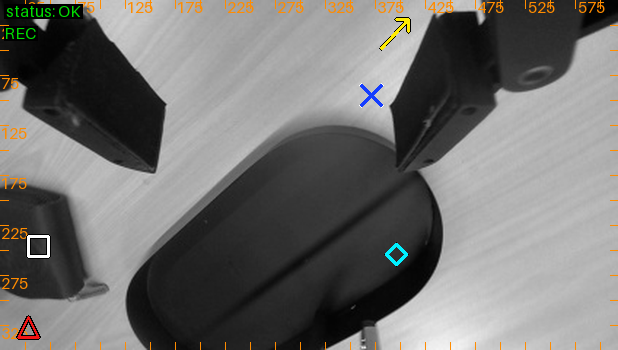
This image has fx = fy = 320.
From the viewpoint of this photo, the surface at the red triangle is 0.356 m away.
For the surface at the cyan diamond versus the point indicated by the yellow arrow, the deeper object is the surface at the cyan diamond.
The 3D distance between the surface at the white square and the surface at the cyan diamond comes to 0.305 m.
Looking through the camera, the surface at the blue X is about 0.217 m away.
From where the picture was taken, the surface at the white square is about 0.270 m away.
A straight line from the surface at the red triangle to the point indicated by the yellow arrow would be 0.494 m long.
